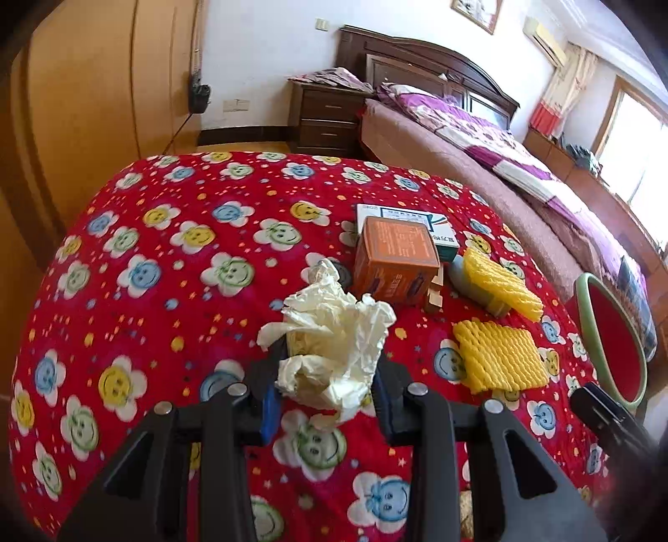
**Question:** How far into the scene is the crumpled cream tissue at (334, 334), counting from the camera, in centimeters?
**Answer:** 9.5 centimeters

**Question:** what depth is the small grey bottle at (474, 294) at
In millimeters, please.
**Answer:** 191 millimeters

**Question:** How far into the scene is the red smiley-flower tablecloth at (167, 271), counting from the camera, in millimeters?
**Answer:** 164 millimeters

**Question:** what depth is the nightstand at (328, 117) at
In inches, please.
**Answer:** 53.9 inches

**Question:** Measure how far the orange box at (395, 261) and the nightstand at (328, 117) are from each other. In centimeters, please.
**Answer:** 155.5 centimeters

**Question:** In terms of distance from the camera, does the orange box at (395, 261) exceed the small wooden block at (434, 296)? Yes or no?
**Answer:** No

